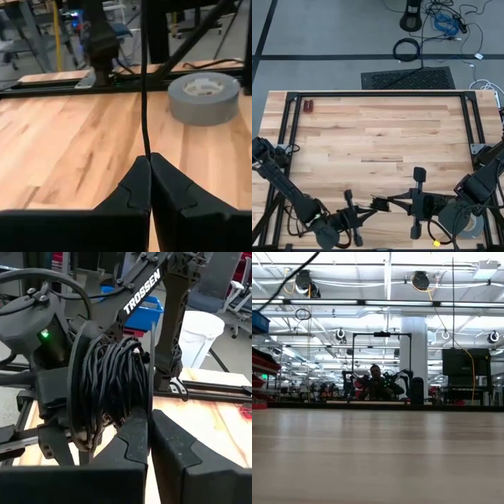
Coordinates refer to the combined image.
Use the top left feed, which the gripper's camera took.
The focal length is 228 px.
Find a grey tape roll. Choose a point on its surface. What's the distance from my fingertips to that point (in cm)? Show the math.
Where the fingertips would meet: at (147, 167), depth ≈ 11.0 cm
Grey tape roll: at (204, 97), depth ≈ 43.2 cm
Ahead = object depth − fingertip depth = 43.2 − 11.0 = 32.2 cm
Right of the fingertips ≈ 13.8 cm
Down from the fingertips ≈ -7.7 cm
Distance = √(ahead² + right² + down²) = √(32.2² + 13.8² + (-7.7)²) = 35.9 cm
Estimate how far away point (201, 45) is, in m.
2.854
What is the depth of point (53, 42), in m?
2.904
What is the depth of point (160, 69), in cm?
56.7
